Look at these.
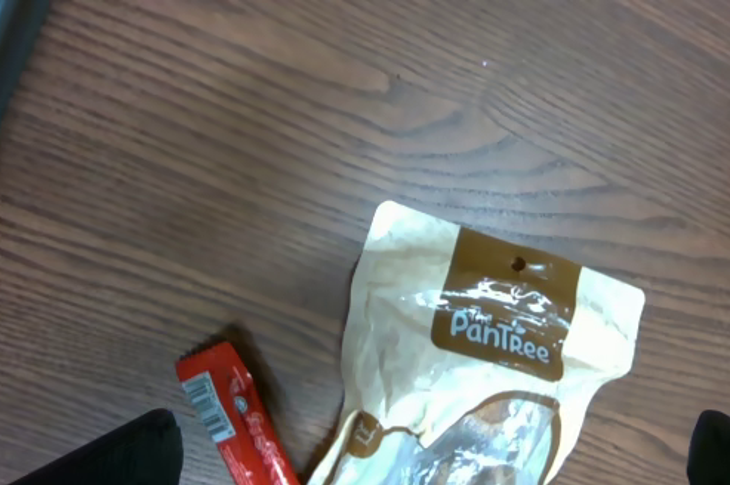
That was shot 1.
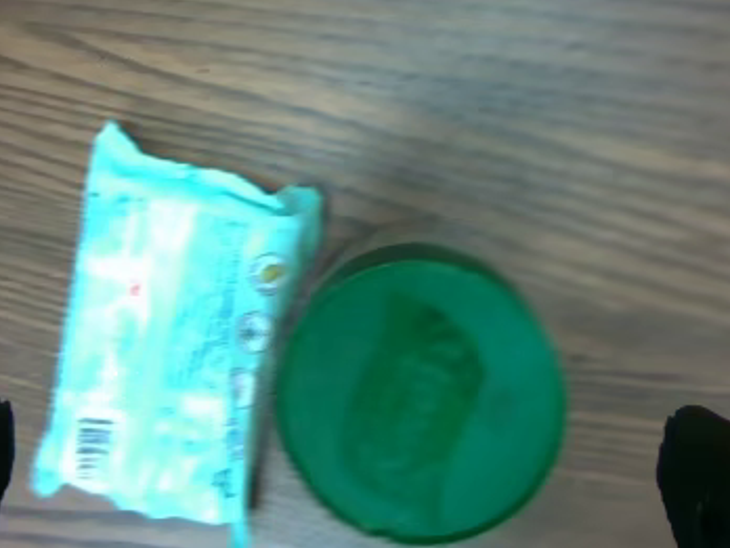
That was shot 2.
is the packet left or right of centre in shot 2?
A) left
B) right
A)
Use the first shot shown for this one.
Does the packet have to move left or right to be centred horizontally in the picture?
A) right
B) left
B)
